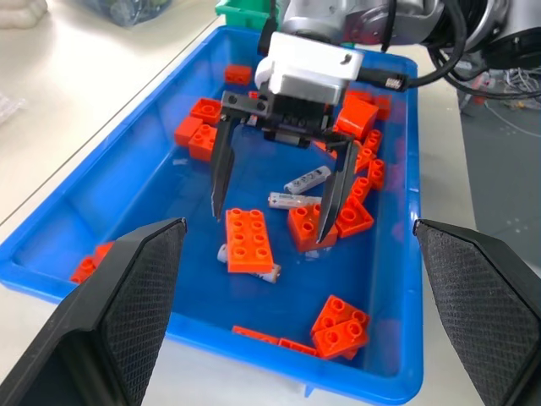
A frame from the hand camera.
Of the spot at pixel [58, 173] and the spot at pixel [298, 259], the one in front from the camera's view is the spot at pixel [298, 259].
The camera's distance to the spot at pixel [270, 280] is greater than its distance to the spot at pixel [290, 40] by 2.6 inches.
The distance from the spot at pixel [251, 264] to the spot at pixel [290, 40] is 5.5 inches.
